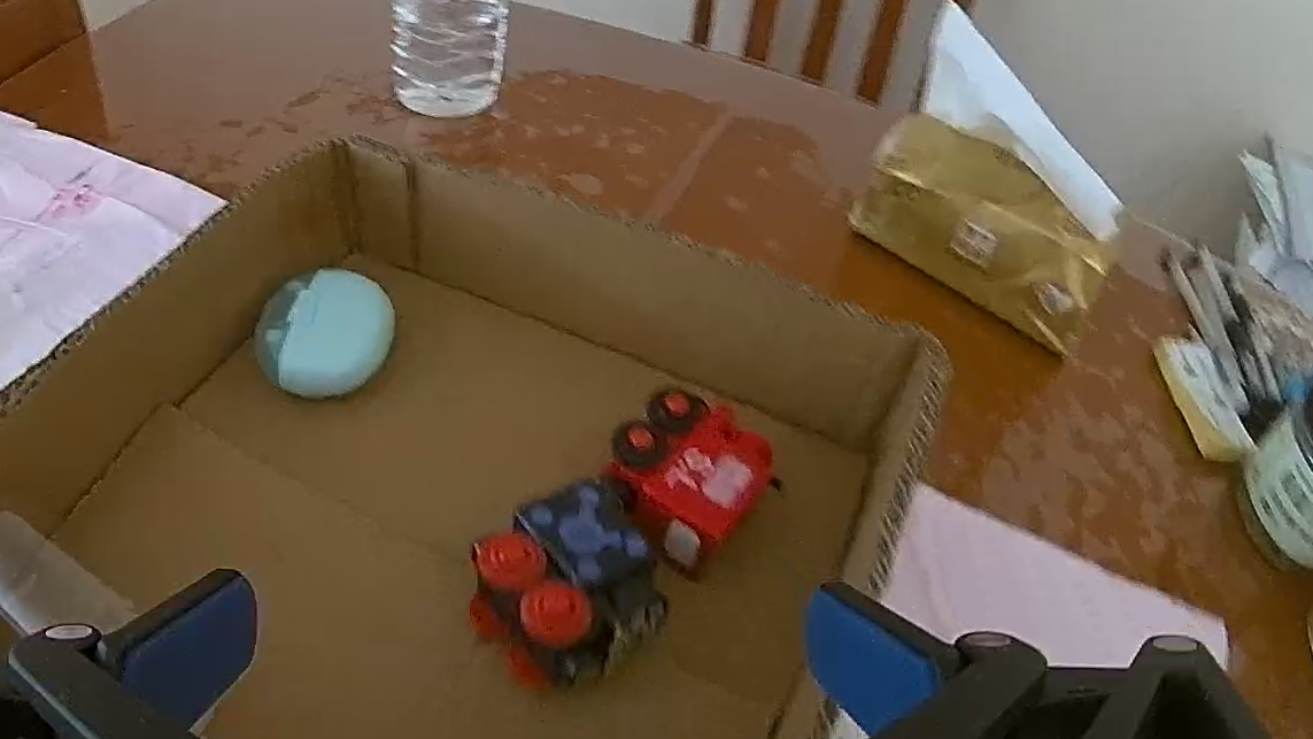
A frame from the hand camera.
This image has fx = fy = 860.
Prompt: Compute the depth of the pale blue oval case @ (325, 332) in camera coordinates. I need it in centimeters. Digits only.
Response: 30.6

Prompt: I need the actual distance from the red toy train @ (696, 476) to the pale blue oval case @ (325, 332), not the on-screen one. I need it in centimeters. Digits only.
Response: 14.2

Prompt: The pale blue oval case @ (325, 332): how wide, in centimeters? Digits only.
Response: 5.3

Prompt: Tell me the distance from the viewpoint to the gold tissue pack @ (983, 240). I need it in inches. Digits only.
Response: 14.2

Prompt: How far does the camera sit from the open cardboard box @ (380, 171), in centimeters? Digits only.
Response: 33.2

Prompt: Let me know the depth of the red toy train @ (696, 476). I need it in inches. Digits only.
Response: 10.3

